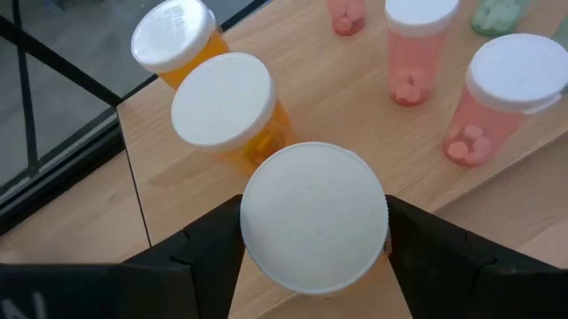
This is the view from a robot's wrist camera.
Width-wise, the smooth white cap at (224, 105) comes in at 4.3 cm.
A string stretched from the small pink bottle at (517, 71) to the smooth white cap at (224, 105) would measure 10.0 cm.
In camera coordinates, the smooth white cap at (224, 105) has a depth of 11.2 cm.
